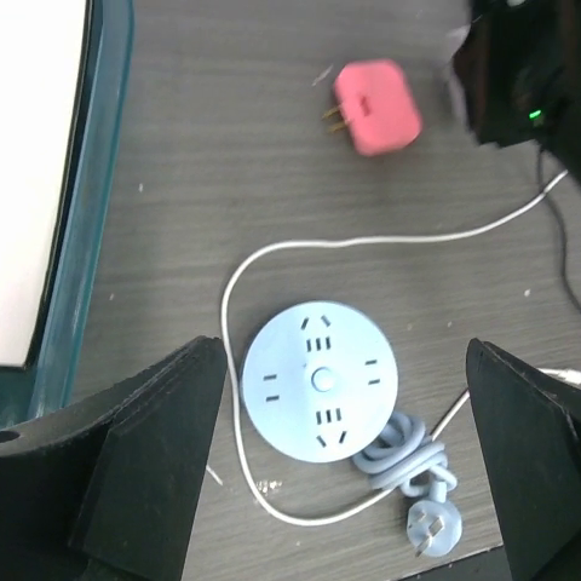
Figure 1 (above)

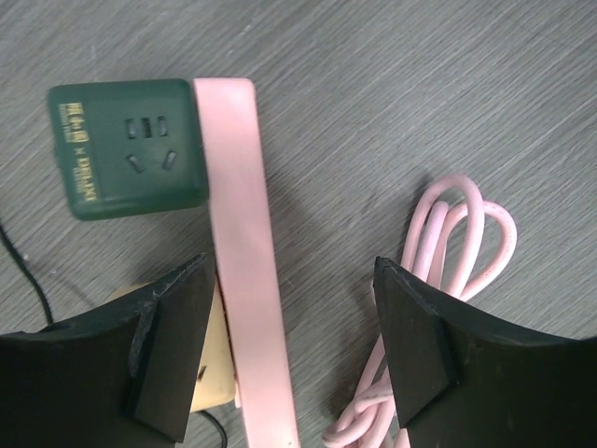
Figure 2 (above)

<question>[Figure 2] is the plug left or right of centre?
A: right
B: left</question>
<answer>B</answer>
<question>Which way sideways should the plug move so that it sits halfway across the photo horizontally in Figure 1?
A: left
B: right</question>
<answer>A</answer>
